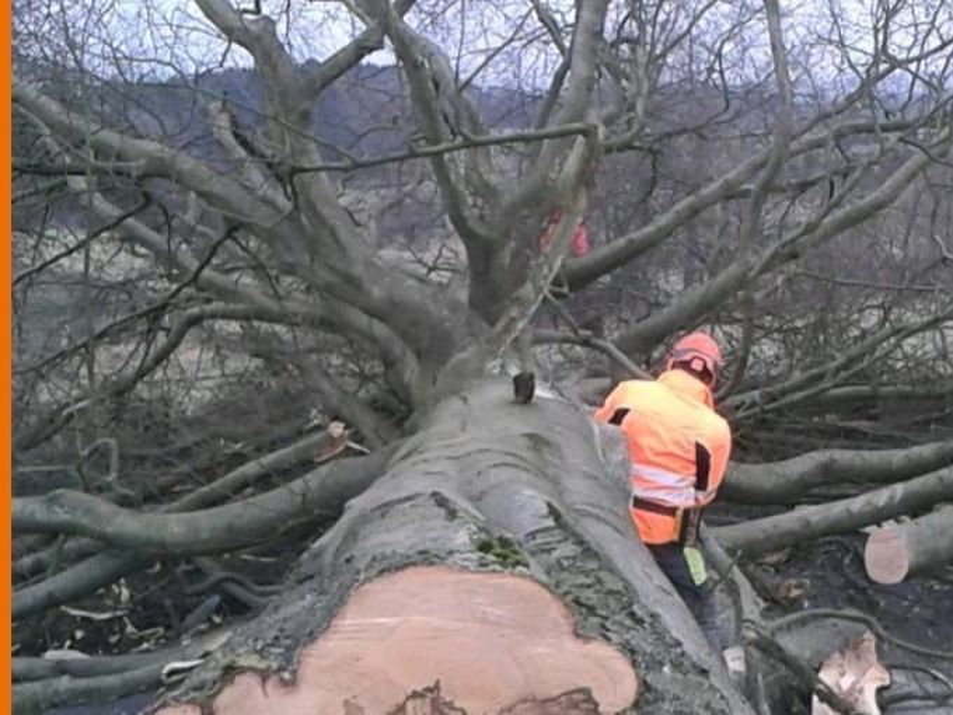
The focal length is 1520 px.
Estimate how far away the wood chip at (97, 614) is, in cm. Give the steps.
Edges: (60, 610), (125, 614)
Real size ~ 28.1 cm
Size in pixels = sqrt((125 - 60)**2 + (614 - 610)**2) = 65 px
Distance from the camera = focal length * real size / size in pixels = 1520 * 28.1 / 65 = 657.1 cm
